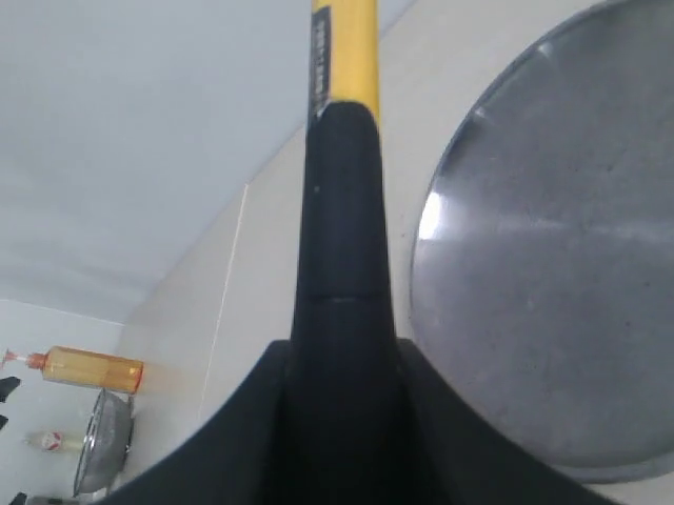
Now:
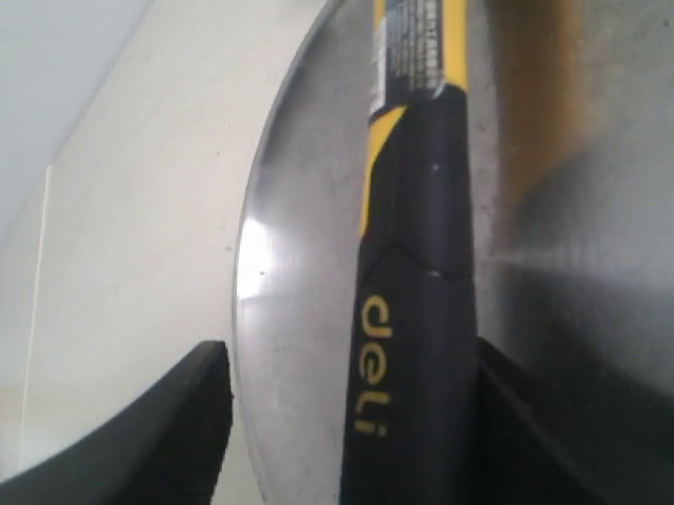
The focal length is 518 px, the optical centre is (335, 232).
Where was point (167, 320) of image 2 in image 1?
hidden
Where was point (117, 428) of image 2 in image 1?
on the gripper
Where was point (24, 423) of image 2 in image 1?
[217, 370]
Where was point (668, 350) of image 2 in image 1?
out of view
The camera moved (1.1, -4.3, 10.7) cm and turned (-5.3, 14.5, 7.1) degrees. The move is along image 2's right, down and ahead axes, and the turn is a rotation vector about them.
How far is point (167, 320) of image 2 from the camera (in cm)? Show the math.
Match in image 1: hidden, so can't triangulate
Depth by eye ≈ 28.0 cm
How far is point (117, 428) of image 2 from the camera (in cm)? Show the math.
Match in image 1: it moves with the camera, so can't triangulate
Depth by eye ≈ 8.3 cm
